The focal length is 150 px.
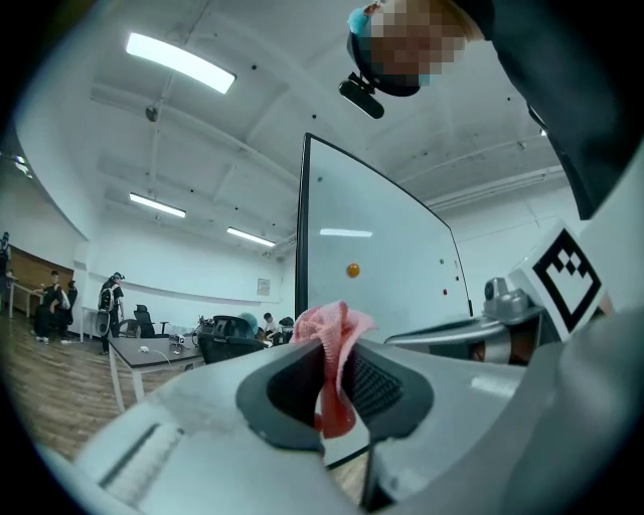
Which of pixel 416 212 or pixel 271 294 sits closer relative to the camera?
pixel 416 212

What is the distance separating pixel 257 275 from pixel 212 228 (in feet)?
6.06

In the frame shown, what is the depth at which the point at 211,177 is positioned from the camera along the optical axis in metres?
2.29

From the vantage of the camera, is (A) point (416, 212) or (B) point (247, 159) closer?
(A) point (416, 212)

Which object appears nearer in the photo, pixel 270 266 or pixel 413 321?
pixel 413 321

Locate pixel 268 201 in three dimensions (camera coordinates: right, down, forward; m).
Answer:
(-1.295, -1.322, 3.120)

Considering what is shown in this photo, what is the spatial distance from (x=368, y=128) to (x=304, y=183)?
8.348ft

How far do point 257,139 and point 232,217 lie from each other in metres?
2.15

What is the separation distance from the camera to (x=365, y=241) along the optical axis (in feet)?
1.29

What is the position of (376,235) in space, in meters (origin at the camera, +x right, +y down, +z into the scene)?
(0.146, -0.074, 0.426)

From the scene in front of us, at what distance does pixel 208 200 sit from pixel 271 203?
1.45m

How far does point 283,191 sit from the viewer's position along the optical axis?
113.01 inches

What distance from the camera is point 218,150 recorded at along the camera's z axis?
1.73m

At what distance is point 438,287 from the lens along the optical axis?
564 mm

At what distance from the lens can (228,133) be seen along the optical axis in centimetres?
170.2

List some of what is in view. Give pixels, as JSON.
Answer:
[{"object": "cloth", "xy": [331, 346]}]

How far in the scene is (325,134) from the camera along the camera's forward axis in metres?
1.98

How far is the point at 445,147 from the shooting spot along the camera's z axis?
1968 millimetres
